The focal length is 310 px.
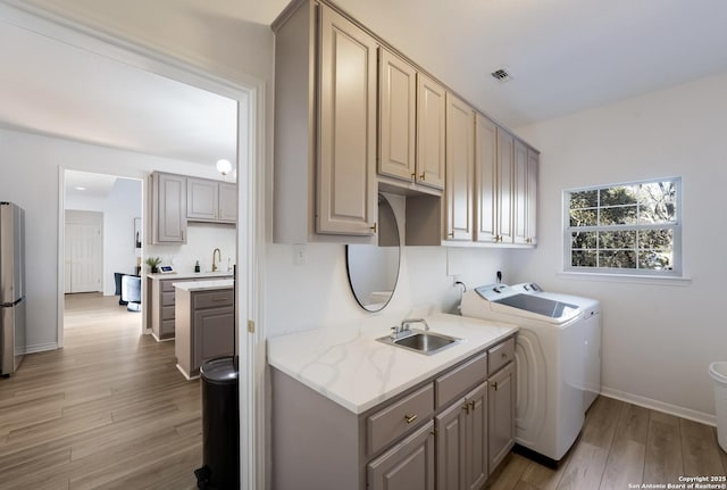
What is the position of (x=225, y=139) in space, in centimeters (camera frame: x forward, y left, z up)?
(395, 175, 134)

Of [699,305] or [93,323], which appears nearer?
[699,305]

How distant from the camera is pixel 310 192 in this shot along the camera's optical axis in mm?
1318

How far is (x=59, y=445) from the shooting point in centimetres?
213

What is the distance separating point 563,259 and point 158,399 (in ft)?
13.4

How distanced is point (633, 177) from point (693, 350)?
1.50m

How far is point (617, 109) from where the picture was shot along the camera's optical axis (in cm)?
285

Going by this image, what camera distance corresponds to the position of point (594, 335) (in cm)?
269

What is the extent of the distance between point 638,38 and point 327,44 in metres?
2.06

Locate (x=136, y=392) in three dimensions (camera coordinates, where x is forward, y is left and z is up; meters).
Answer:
(2.87, 2.08, -1.36)

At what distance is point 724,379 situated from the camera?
212 centimetres

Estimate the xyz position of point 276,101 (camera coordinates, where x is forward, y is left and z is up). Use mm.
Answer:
(1548, 431, 711)

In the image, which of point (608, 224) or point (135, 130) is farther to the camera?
point (135, 130)

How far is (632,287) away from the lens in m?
2.79

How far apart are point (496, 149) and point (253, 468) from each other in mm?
2667

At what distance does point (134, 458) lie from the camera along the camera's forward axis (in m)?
2.01

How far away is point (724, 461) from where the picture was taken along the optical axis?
2.02 m

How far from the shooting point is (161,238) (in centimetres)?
463

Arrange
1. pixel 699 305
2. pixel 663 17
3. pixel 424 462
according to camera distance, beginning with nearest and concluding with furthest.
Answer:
pixel 424 462 → pixel 663 17 → pixel 699 305

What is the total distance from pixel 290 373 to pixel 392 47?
1.71 m

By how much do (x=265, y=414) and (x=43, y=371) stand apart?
135 inches

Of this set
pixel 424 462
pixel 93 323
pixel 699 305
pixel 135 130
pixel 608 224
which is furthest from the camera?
pixel 93 323

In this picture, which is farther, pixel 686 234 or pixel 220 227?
pixel 220 227
